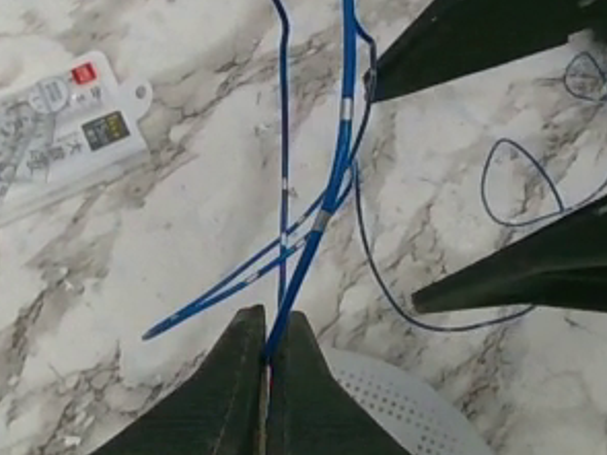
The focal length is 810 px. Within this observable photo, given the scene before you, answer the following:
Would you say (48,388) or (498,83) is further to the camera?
(498,83)

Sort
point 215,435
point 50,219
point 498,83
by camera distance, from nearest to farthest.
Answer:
1. point 215,435
2. point 50,219
3. point 498,83

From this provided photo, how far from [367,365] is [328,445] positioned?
0.308m

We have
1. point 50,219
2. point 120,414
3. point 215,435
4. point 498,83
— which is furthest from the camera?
point 498,83

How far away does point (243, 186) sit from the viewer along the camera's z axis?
0.483m

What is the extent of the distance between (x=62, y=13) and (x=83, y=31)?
0.064 feet

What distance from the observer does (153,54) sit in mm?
508

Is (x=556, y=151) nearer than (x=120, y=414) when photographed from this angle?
No

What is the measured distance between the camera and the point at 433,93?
505 mm

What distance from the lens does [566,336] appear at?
0.461m

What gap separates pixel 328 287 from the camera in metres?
0.466

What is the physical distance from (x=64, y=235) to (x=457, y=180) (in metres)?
0.236

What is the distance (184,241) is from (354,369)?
141mm

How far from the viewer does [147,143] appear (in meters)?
0.489

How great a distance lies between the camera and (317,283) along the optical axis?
467 millimetres

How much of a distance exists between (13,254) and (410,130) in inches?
9.74

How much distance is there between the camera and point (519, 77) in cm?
50.9

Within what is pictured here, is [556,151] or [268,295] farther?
[556,151]

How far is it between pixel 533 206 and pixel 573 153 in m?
0.044

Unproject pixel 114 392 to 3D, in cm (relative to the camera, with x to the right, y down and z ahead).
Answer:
(-10.4, 9.1, 44.6)

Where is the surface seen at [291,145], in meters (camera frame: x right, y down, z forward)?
(-0.007, -0.050, 0.492)

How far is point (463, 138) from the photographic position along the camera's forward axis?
496mm

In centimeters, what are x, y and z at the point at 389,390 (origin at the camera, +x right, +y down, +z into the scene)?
(4.1, 7.7, 38.4)
